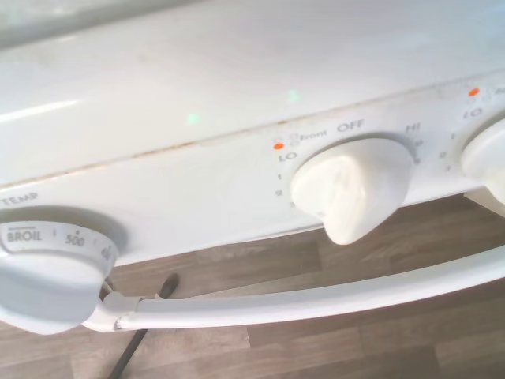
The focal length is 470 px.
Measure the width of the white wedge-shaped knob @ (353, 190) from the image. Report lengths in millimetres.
47 millimetres
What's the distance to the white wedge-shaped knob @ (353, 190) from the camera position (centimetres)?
17.3 centimetres
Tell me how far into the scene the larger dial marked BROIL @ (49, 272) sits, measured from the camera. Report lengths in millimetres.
180 millimetres
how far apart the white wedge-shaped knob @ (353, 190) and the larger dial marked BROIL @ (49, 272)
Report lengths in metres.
0.118 metres
